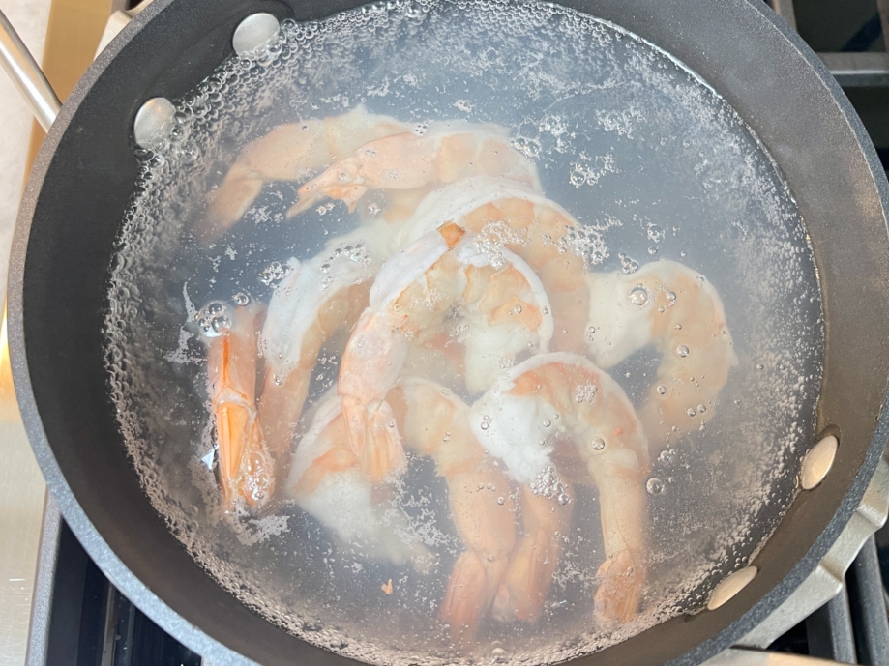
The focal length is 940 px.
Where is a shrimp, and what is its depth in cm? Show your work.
Pixel: (559, 451)
Edges: (548, 355), (601, 625)
Size in pixels = sqrt((601 - 548)^2 + (625 - 355)^2) = 275 px
True size: about 7.8 cm
Distance = focal length * true size / size in pixels = 940 * 7.8 / 275 = 26.7 cm
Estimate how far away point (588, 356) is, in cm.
27.5
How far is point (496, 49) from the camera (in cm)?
30.6
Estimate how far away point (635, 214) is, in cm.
29.0
